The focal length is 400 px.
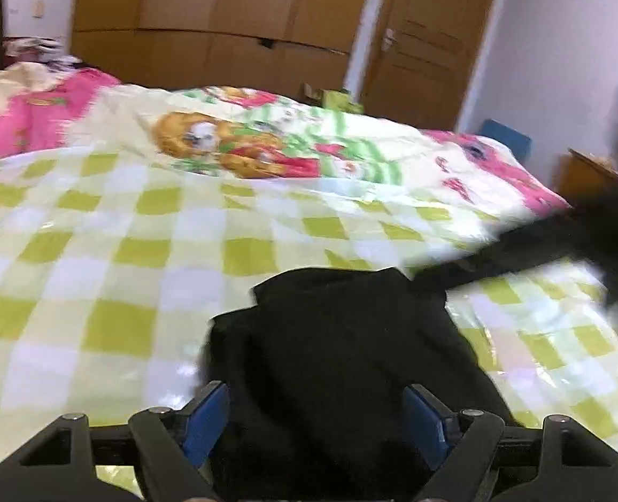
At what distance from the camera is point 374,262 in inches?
18.29

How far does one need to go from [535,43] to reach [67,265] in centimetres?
301.8

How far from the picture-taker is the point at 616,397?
0.327m

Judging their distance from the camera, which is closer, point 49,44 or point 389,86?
point 49,44

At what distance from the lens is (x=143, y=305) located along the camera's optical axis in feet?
1.014

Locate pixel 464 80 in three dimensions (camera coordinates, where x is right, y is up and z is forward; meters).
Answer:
(1.226, 1.395, 2.818)

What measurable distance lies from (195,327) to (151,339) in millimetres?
39

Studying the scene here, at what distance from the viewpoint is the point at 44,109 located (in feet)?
2.194

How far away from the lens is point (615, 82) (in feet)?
5.273

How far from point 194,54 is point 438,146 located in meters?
1.541

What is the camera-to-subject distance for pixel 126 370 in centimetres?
25.0

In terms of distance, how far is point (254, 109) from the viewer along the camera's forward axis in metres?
1.011

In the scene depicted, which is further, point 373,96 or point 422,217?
point 373,96

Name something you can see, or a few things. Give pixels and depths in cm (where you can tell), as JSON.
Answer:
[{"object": "folded black pants", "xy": [344, 354]}, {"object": "cartoon-print quilt", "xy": [226, 140], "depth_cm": 72.7}]

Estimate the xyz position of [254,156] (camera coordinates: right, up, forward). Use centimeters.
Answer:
(-9.8, 17.1, 70.2)

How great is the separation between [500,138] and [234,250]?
271.4 cm

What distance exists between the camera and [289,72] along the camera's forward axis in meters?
2.120

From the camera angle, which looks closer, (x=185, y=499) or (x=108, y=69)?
(x=185, y=499)
